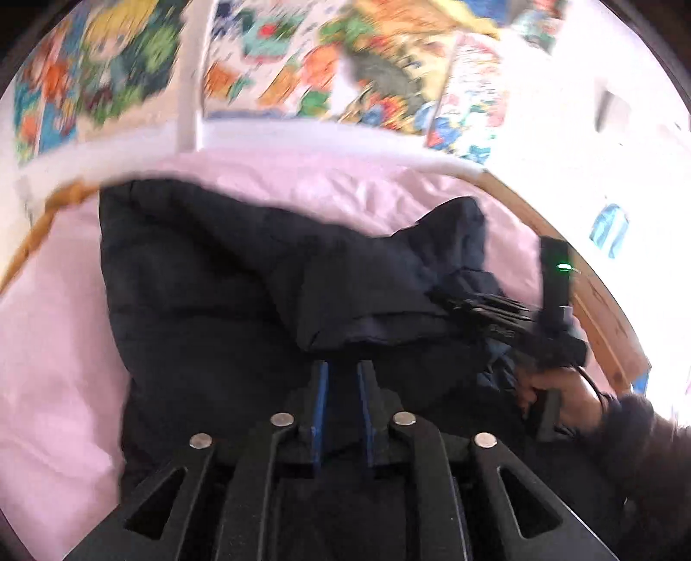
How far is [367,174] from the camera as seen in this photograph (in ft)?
1.64

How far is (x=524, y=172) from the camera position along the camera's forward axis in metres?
0.73

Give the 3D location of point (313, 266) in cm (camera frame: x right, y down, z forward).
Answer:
(-2.3, -2.7, 22.2)

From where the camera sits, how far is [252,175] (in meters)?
0.36

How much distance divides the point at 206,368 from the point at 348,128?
0.57 meters

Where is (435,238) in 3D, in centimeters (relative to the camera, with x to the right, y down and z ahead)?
(11.6, -7.4, 30.7)

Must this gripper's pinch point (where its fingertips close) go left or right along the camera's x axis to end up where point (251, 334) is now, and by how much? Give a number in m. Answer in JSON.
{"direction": "left", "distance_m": 0.067}

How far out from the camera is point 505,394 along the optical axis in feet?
0.75

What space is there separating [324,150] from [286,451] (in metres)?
0.61

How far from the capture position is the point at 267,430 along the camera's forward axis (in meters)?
0.07

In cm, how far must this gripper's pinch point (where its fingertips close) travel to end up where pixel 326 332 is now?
6.9

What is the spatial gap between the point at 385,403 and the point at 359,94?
0.61 meters

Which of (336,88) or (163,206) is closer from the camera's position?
(163,206)

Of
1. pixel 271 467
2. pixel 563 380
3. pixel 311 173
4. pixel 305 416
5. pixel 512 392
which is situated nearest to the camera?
pixel 271 467

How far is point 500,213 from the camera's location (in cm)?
48.7

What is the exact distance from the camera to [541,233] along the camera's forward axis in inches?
20.34

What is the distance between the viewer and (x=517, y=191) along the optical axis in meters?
0.57

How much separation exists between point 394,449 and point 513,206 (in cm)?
74.6

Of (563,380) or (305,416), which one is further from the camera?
(563,380)

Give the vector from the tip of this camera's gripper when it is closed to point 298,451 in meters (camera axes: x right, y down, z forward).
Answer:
(-0.012, 0.008, -0.066)

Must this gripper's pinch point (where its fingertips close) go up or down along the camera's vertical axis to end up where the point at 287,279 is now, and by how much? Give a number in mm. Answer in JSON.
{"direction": "up", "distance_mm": 50}

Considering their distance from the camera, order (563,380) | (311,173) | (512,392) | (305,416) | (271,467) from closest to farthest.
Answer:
1. (271,467)
2. (305,416)
3. (563,380)
4. (512,392)
5. (311,173)

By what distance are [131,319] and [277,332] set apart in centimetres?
11.6

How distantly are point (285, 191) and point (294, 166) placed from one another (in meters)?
0.09

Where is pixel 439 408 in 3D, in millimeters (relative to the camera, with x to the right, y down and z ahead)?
(88, 97, 211)

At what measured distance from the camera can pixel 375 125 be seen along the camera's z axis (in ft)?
1.73
